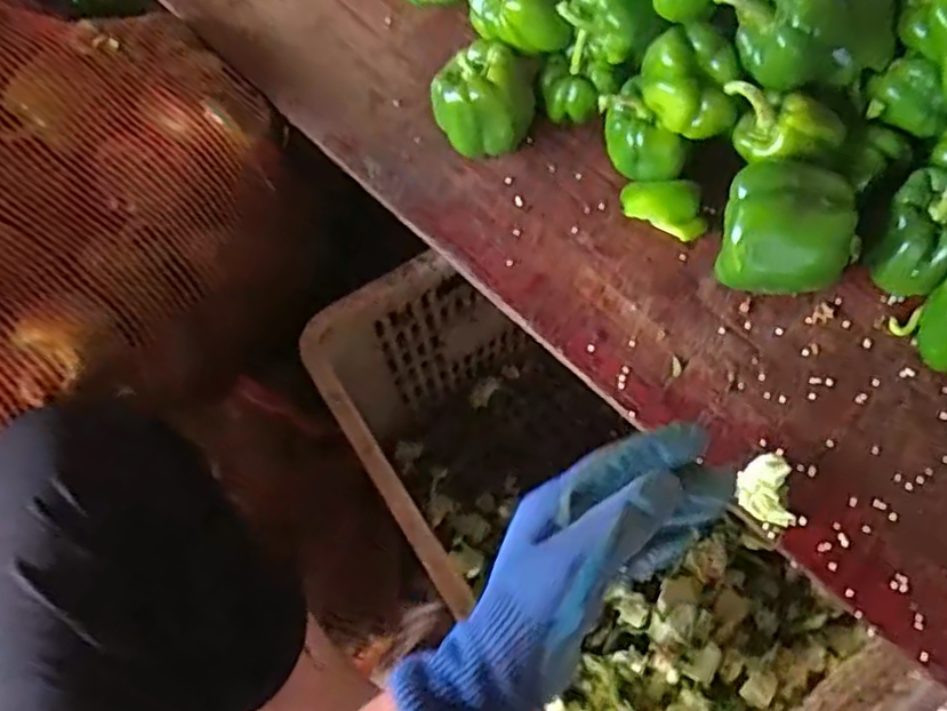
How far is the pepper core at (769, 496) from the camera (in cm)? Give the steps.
Opposite edges: (766, 453), (766, 530)
True size ~ 5.1 cm
Size in the image = 530 - 453 = 77 px
Focal length ~ 770 px
Distance from the camera = focal length * true size / size in the image = 770 * 5.1 / 77 = 51.0 cm
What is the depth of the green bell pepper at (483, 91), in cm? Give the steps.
Opposite edges: (481, 38), (481, 158)
True size ~ 9.5 cm
Size in the image = 158 - 38 = 120 px
Distance from the camera = focal length * true size / size in the image = 770 * 9.5 / 120 = 61.0 cm
